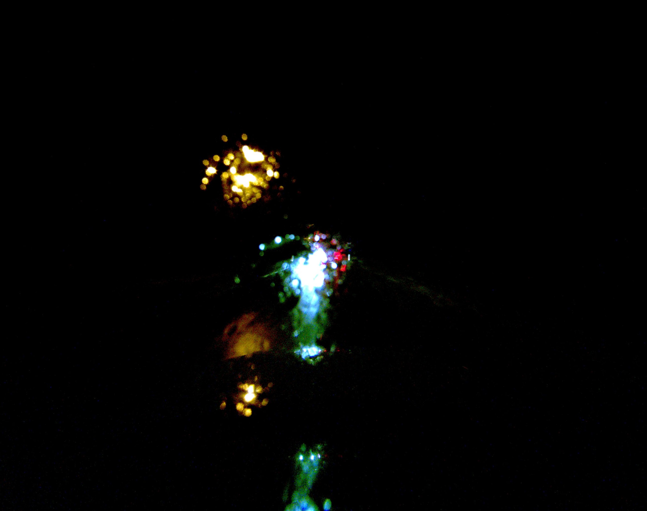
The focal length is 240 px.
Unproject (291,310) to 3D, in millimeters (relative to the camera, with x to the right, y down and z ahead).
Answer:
(-1034, 1565, 6823)

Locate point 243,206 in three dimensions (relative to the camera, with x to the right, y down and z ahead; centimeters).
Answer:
(-1824, -1018, 5258)

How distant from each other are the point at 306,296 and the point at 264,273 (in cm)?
992

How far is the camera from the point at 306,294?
9028 mm

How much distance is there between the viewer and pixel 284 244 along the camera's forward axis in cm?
4020

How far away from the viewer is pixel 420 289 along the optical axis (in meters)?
9.39

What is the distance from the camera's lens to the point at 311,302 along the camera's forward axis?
25.1 ft

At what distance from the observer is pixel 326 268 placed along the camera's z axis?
25.3 meters

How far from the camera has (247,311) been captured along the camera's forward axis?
661 cm

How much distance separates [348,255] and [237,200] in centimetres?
2684

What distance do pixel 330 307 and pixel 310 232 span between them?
6543 cm

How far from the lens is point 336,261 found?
2542cm

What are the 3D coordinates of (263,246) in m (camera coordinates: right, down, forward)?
(-14.16, -1.56, 53.10)

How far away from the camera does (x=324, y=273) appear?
25346 millimetres

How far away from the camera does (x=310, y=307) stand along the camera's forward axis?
22.9ft
